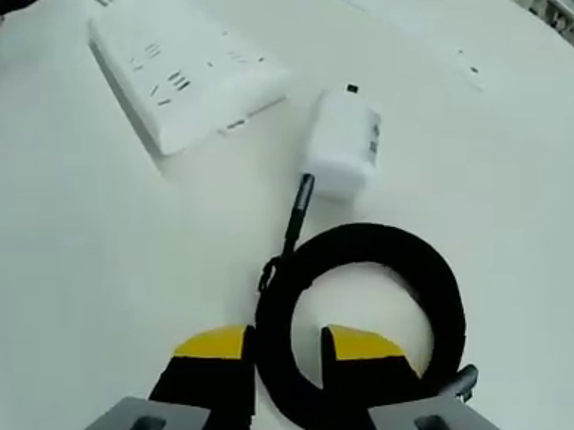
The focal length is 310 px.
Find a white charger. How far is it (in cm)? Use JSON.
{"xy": [342, 149], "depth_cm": 13.7}
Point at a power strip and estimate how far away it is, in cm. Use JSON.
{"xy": [192, 77], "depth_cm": 16.4}
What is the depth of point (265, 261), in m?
0.14
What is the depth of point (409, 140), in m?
0.19
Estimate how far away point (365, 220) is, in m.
0.16
